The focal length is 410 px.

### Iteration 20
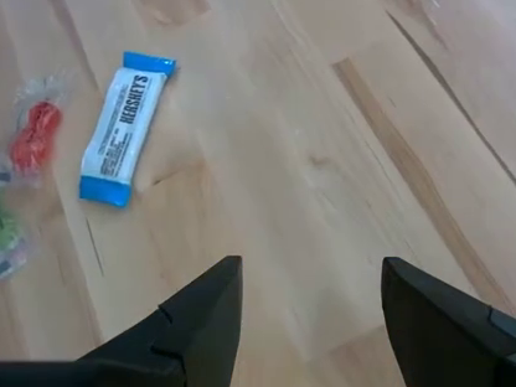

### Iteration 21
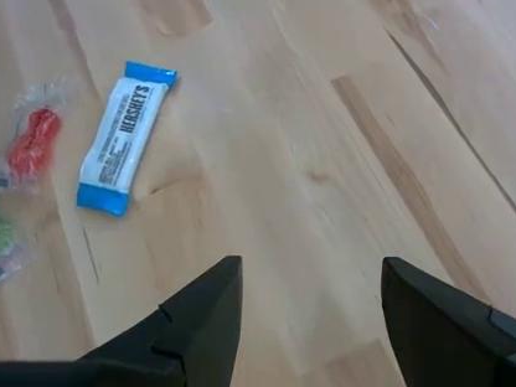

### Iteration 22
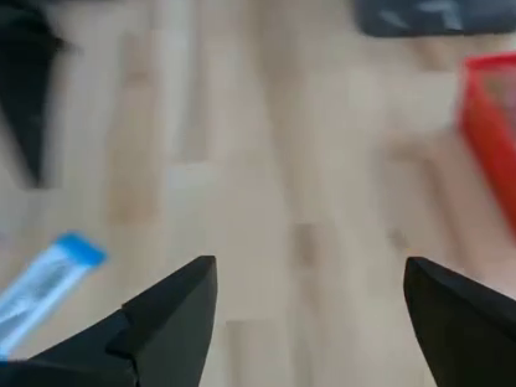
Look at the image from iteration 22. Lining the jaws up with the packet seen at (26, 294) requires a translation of 17 cm to the left and 8 cm down.
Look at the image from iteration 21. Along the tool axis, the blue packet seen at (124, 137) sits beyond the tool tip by 14 cm.
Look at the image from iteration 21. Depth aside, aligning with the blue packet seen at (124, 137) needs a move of 10 cm to the left and 1 cm up.
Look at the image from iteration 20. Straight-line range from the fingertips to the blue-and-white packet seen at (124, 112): 18 cm.
